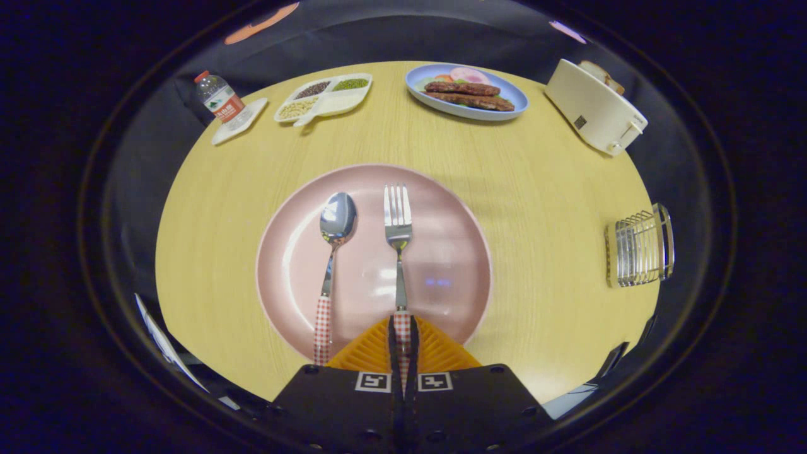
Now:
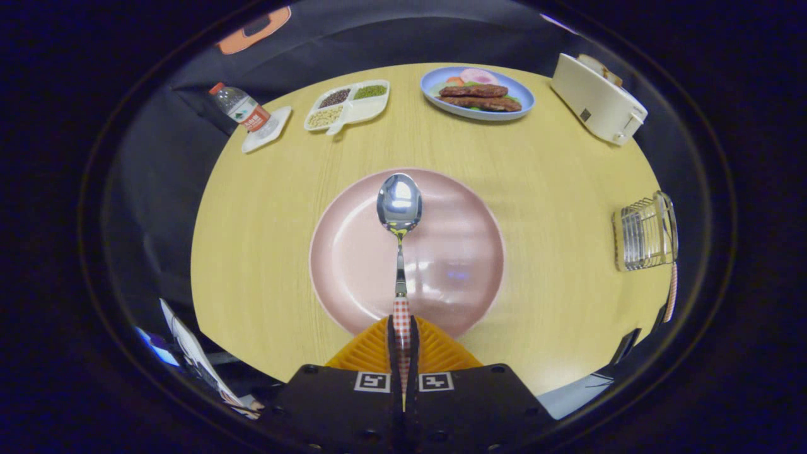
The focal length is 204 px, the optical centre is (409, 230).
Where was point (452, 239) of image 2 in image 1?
[427, 248]
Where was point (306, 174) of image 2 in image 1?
[269, 168]
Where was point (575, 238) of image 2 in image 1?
[565, 248]
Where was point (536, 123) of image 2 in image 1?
[527, 127]
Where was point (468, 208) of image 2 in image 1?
[446, 210]
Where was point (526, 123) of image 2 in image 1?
[517, 126]
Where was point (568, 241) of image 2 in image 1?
[558, 251]
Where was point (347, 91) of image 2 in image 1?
[326, 83]
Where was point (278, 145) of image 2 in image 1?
[247, 137]
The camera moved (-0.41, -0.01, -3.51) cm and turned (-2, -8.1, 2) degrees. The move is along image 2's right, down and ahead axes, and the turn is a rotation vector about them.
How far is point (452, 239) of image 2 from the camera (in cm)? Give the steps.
In image 1: (427, 248)
Lens distortion: small
Corrected for the turn = (427, 248) rotated by (2, 8.1, -2) degrees = (457, 240)
Disparity in x = 457 - 452 = 5 px, too small to triangulate
Depth by eye ≈ 20.9 cm
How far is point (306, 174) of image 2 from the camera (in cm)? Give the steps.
In image 1: (269, 168)
Lens distortion: too large to triangulate
Depth by eye ≈ 26.6 cm
